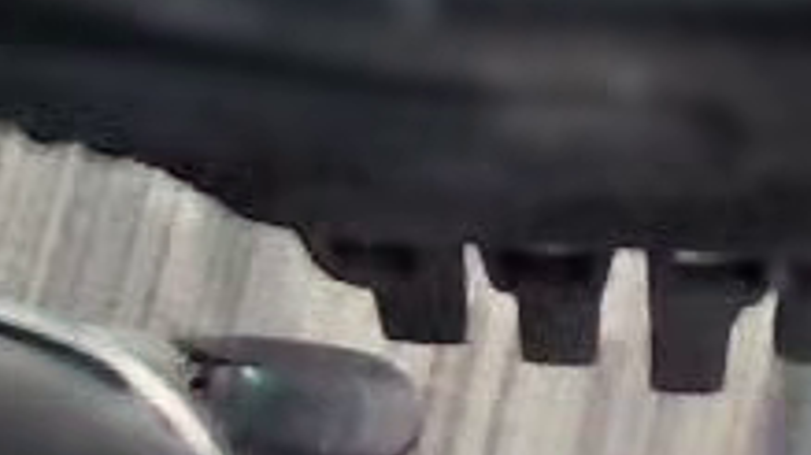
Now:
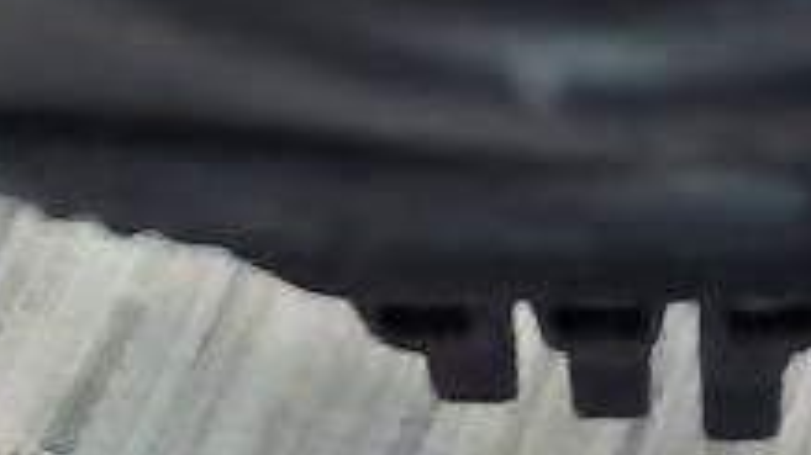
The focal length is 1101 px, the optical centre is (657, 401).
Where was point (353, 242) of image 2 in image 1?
on the gripper
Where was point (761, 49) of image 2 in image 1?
moved
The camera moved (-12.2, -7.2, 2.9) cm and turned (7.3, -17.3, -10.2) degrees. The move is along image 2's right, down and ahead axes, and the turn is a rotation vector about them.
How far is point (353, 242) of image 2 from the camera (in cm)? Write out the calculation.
Same point in image 1: it moves with the camera, so can't triangulate
Estimated depth ≈ 7.2 cm
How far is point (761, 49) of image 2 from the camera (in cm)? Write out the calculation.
Same point in image 1: it moved, so can't triangulate
Estimated depth ≈ 5.2 cm
